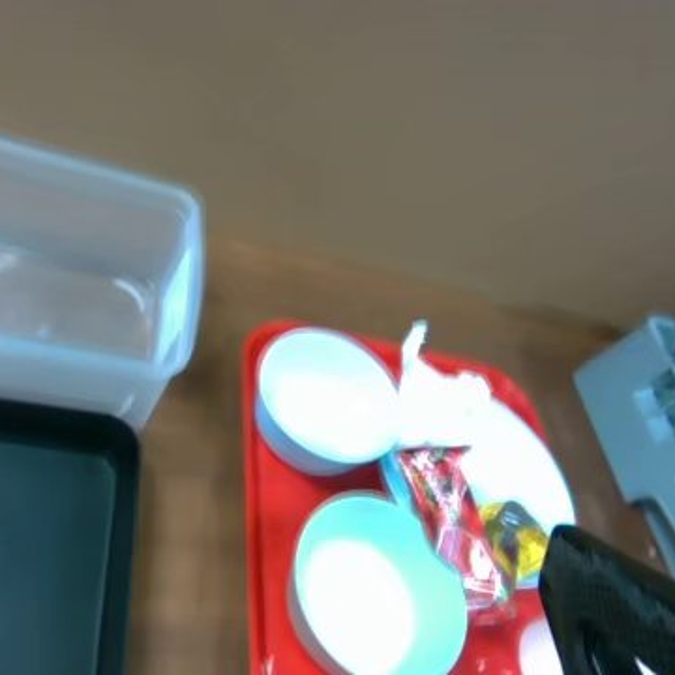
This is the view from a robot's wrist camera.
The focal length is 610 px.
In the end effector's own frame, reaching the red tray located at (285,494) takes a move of 25 mm to the right, 232 mm down and 288 mm forward.
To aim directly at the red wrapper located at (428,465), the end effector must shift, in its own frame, down.
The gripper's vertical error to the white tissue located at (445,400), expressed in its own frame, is 198 mm down.
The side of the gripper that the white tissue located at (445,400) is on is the right.
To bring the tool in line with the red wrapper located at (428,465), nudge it right.
